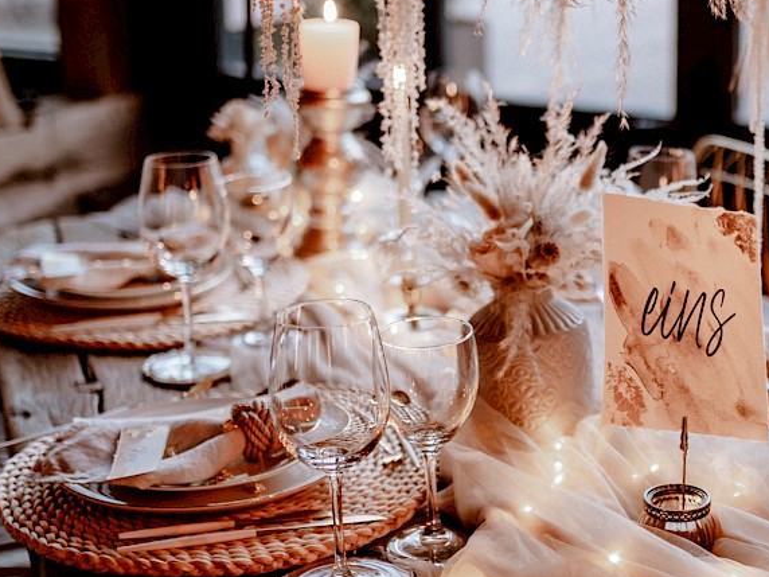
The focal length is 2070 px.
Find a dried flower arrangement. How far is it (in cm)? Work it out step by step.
Pixel: (524, 202)
Edges: (428, 199), (699, 197)
Span in the image = √((699 - 428)² + (199 - 197)²) = 271 px
Physical span ≈ 23.2 cm
Distance = focal length · physical span / span in the image = 2070 · 23.2 / 271 = 177.2 cm
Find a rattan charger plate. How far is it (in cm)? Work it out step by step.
Pixel: (229, 558)
Edges: (7, 526), (414, 510)
Span in the image = √((414 - 7)² + (526 - 510)²) = 407 px
Physical span ≈ 32.7 cm
Distance = focal length · physical span / span in the image = 2070 · 32.7 / 407 = 166.3 cm
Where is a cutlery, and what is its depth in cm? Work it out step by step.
Pixel: (241, 533)
Edges: (117, 549), (386, 517)
Span in the image = √((386 - 117)² + (549 - 517)²) = 271 px
Physical span ≈ 21.4 cm
Distance = focal length · physical span / span in the image = 2070 · 21.4 / 271 = 163.5 cm
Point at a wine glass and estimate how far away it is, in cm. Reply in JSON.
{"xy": [334, 439], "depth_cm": 153.9}
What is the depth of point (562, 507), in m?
1.599
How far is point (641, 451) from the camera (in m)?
1.723
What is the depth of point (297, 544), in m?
1.634
